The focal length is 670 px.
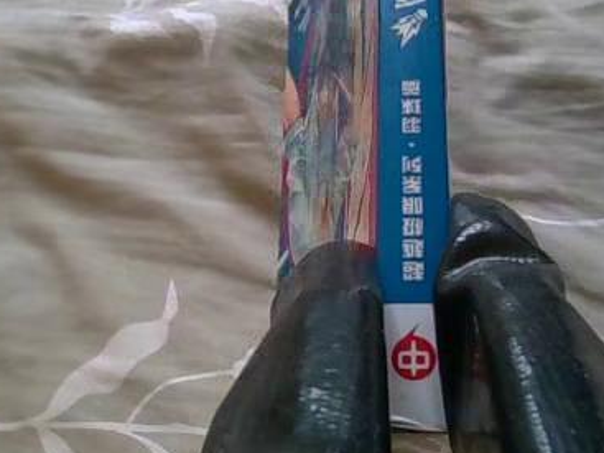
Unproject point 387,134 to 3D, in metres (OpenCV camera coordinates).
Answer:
(0.012, -0.013, 0.094)

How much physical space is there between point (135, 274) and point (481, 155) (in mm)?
156

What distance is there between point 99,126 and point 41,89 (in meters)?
0.039

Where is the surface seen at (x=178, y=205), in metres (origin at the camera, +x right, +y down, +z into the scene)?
(-0.054, -0.009, 0.295)

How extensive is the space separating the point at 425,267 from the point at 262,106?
228 mm

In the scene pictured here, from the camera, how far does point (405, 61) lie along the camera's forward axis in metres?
0.097

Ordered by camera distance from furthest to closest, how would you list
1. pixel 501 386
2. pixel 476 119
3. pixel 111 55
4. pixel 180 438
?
1. pixel 111 55
2. pixel 476 119
3. pixel 180 438
4. pixel 501 386

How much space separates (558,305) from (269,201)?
22.0 centimetres

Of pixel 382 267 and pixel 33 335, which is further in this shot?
pixel 33 335

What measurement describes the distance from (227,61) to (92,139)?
7.2 cm

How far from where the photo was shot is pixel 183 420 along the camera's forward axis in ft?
0.825

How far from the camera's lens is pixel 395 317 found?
8.5 cm

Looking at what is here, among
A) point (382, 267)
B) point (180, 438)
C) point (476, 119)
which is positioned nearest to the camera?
point (382, 267)

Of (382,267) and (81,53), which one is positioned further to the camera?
(81,53)

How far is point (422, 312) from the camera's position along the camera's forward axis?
85mm

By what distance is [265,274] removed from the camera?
273 mm

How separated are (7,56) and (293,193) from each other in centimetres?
22.4

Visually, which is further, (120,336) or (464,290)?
(120,336)

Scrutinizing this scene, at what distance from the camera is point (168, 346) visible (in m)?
0.268

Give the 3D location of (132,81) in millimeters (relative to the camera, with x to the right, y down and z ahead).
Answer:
(-81, -69, 325)

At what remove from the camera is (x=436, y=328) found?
83mm

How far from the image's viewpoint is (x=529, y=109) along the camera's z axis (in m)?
0.286

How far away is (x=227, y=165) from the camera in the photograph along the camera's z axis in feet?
0.975
